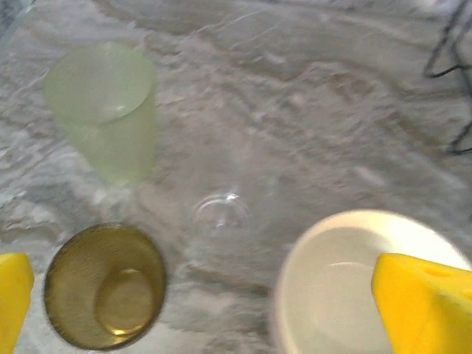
The lateral move that lines the hand up with the glossy cream bowl near [324, 310] is 81mm right.
The approach depth from the fingertips to the cup near [100, 87] is about 214mm.
To grasp the cup near [100, 87], the jaws have to slide left.
In the gripper's forward direction, the gap from the tips to the glossy cream bowl near [324, 310] measures 86mm.
